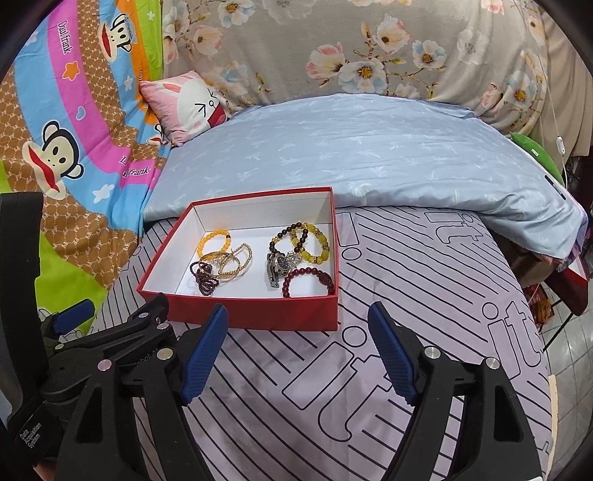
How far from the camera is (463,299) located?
220 millimetres

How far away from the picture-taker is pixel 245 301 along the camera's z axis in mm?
196

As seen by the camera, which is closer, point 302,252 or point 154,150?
point 302,252

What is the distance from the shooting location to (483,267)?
244mm

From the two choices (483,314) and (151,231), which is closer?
(483,314)

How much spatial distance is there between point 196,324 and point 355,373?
19.4 cm

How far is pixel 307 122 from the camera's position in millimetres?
687

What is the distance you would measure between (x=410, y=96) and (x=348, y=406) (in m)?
1.195

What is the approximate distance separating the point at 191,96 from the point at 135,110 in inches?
9.89

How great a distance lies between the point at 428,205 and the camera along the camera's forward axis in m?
0.343

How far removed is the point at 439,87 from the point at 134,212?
126.8 cm

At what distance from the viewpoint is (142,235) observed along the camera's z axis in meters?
0.435

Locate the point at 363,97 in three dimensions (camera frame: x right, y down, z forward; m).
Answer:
(0.296, -0.681, 0.842)

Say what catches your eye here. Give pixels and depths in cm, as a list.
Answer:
- red box (259, 315): 21.4 cm
- pale blue pillow (371, 155): 44.6 cm
- striped sheet (426, 296): 23.6 cm
- bed (426, 315): 22.0 cm

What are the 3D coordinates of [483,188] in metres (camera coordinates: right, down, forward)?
(0.360, -0.117, 0.326)

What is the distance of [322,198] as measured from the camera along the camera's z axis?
32.7 centimetres

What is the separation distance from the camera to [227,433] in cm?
16.0
